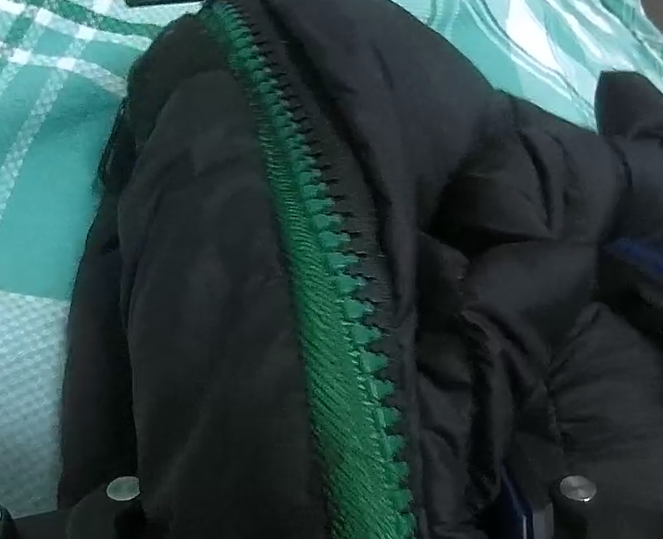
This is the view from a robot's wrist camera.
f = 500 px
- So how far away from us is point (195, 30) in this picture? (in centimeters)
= 10.1
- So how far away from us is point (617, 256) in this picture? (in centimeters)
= 14.5
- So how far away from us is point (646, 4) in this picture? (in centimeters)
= 147.4
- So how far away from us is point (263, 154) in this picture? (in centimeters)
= 8.4
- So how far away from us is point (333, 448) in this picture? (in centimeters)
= 6.4
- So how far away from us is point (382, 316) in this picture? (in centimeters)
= 7.3
